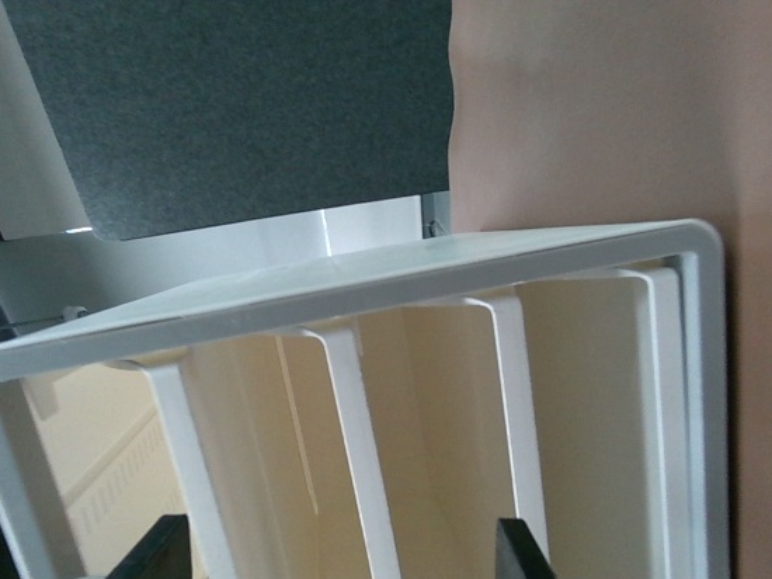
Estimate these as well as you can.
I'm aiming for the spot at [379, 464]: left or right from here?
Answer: right
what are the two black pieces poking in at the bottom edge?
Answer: The gripper's fingers
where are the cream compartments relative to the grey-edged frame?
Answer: The cream compartments are inside the grey-edged frame.
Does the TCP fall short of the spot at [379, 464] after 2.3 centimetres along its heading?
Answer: yes
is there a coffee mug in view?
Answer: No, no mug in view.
